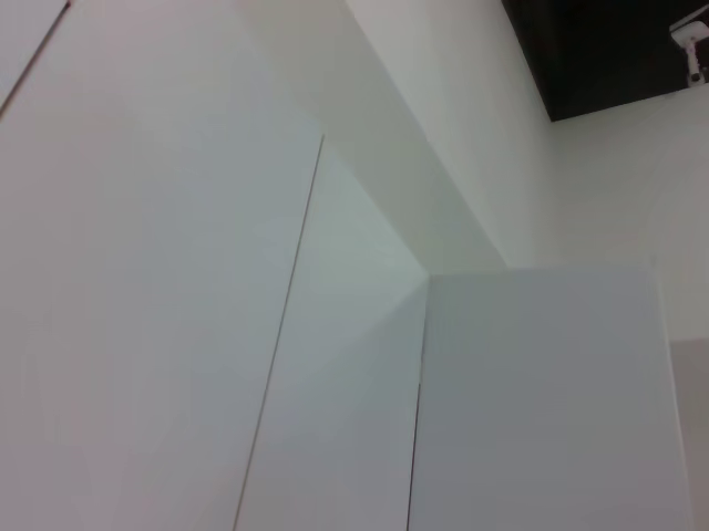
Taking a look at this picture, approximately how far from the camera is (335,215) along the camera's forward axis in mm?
1005

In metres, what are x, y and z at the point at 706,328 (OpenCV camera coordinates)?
(1.064, 0.175, 2.022)

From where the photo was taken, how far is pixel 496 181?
6.374ft

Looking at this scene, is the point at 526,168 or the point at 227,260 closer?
the point at 227,260

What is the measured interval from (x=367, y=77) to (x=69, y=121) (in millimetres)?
789

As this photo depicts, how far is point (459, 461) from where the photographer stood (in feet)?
3.470

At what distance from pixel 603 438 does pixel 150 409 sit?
0.680 m

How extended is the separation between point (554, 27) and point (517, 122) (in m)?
0.562

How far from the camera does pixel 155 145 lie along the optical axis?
2.267ft

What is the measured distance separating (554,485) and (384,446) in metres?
0.249

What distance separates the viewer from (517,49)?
249.8 cm

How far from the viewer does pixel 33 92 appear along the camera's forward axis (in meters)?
0.574

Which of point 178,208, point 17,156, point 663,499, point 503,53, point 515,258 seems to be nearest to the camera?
point 17,156

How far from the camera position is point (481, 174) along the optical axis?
1.828 metres

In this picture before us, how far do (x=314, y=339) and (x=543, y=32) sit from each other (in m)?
2.088

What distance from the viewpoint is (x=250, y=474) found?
0.731 m

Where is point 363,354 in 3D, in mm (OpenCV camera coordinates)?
(25, 128, 1008)

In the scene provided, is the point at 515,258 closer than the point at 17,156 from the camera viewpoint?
No

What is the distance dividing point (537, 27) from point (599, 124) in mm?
466

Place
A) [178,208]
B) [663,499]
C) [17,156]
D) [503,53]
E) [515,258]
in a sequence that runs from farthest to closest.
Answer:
[503,53] → [515,258] → [663,499] → [178,208] → [17,156]

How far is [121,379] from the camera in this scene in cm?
60.0

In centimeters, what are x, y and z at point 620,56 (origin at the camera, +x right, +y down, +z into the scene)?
(104.5, -81.4, 260.6)
